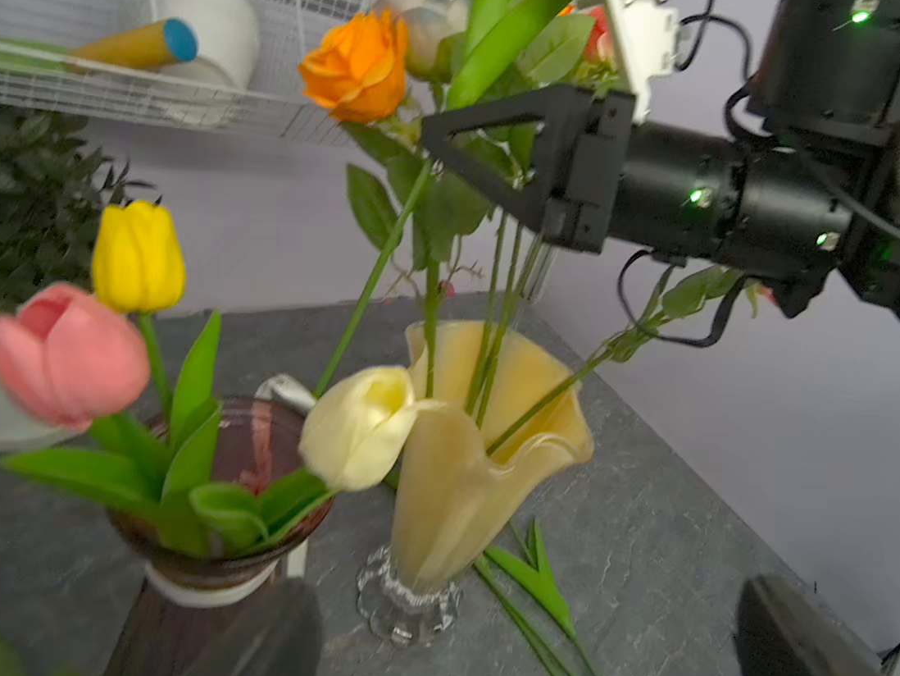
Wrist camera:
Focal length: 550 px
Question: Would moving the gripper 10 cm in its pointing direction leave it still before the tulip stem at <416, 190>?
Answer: yep

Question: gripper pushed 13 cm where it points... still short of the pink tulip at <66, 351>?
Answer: nope

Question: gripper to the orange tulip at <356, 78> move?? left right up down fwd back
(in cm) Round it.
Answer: left 9 cm, up 5 cm, forward 28 cm

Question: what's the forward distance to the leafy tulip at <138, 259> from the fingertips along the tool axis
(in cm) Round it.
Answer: 15 cm

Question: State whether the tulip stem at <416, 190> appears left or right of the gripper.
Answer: left

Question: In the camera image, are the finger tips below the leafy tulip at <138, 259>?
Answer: yep

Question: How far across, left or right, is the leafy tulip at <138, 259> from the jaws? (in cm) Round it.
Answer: left 16 cm

